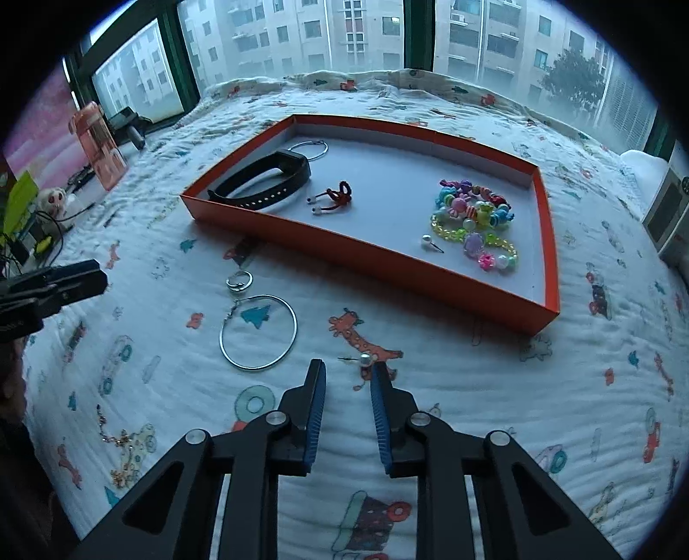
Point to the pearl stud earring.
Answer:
(365, 359)

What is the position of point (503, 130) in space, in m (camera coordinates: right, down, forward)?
(0.249, -0.265, 0.301)

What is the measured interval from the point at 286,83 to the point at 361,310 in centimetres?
56.0

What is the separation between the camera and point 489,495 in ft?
0.14

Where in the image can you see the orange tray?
(431, 269)

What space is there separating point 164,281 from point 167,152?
1.101 feet

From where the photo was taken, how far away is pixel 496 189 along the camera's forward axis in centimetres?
21.2

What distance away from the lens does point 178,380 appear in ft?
0.44

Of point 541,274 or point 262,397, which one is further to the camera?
point 541,274

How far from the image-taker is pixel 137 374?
13.5 centimetres

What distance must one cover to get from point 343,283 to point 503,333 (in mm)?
104

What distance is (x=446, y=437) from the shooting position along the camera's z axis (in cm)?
6.2

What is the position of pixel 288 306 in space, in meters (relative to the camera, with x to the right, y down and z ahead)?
(-0.035, 0.005, 0.157)

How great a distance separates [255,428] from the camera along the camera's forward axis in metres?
0.06

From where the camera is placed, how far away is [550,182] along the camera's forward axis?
0.23 metres

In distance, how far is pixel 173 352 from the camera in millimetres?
144

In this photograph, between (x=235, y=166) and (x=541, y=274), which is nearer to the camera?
(x=541, y=274)

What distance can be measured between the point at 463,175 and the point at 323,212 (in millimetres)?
147

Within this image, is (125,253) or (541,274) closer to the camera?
(541,274)
